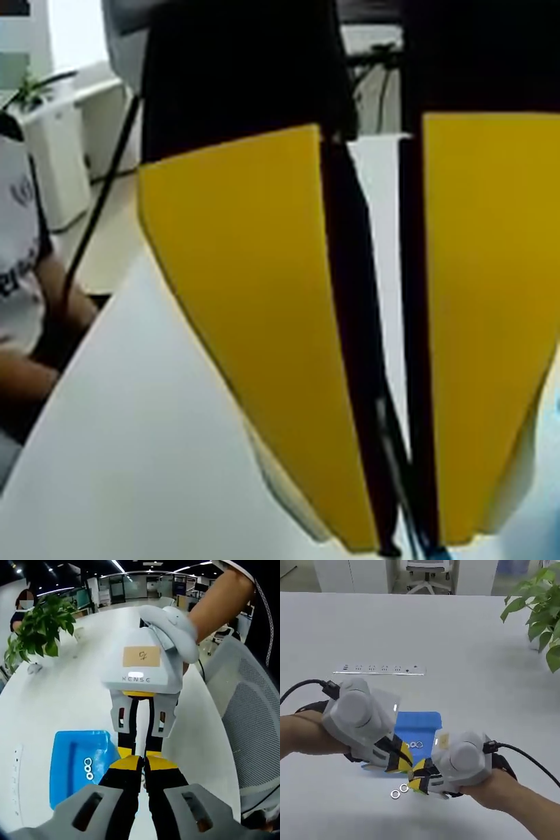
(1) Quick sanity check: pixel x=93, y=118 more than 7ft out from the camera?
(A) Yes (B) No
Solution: A
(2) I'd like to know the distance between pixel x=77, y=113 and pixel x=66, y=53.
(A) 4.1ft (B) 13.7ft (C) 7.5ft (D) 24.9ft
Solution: A
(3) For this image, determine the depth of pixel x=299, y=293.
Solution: 0.2ft.
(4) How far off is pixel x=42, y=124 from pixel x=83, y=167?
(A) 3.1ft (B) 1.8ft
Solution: B
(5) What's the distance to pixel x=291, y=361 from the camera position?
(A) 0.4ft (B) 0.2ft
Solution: B
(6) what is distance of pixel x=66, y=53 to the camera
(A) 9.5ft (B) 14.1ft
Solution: B
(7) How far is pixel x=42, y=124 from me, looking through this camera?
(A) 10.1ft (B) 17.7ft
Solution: A
